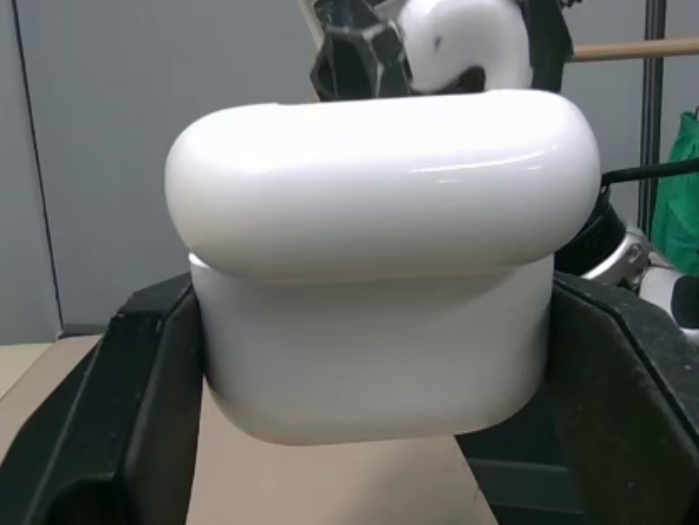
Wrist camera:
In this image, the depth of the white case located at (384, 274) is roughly 8 cm.
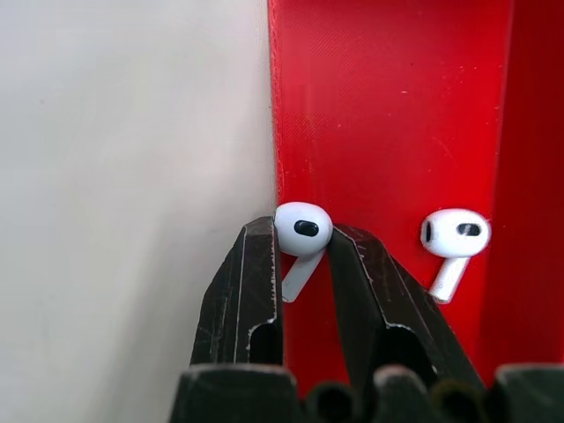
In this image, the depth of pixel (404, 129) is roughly 11 cm.
